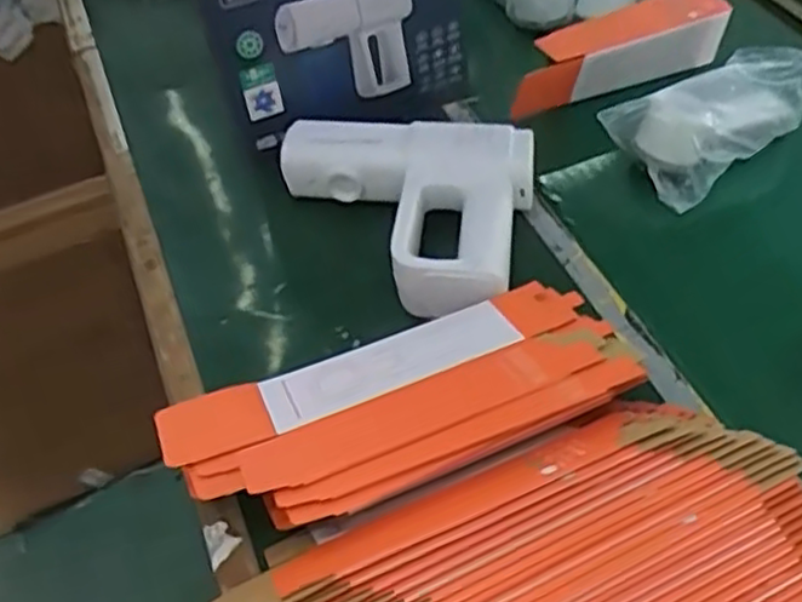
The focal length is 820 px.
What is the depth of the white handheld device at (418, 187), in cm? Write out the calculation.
Endpoints: (281, 174), (533, 174)
True span ≈ 20.5 cm
Apparent span = 533 − 281 = 252 px
Depth = focal length × true span / apparent span = 820 × 20.5 / 252 = 66.7 cm
